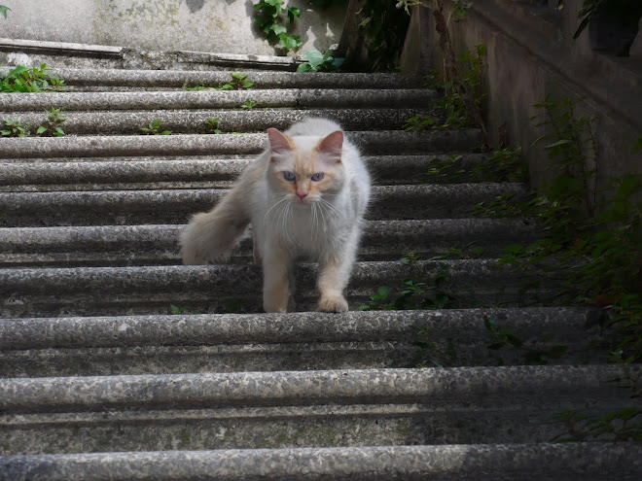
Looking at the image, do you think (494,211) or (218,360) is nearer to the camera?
(218,360)

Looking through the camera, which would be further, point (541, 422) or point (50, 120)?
point (50, 120)

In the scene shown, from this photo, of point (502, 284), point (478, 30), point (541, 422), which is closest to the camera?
point (541, 422)

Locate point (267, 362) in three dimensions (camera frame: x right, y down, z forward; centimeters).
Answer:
(-19, 43, 258)

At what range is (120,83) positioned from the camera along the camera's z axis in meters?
5.36

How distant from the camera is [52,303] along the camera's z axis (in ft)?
9.77

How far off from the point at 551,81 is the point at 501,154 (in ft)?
1.85

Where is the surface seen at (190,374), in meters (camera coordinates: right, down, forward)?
(-0.41, 0.42, 2.33)

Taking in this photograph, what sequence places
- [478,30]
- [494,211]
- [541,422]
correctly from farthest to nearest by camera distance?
1. [478,30]
2. [494,211]
3. [541,422]

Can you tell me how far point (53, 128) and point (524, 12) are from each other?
2.77 metres

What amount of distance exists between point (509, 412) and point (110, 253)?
1.91 m

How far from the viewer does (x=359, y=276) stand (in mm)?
3016

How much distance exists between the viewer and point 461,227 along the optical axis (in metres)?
3.30

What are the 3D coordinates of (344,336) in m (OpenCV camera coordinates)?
(0.08, 0.34, 2.58)

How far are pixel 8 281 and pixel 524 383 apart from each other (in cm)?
199

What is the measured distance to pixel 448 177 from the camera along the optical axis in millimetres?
3898

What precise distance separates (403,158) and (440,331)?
1619mm

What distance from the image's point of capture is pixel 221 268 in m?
3.02

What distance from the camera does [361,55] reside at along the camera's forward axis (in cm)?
666

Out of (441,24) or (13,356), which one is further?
(441,24)

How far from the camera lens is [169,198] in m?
3.63

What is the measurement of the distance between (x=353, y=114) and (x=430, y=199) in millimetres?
1151

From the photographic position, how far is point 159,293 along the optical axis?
3.00m
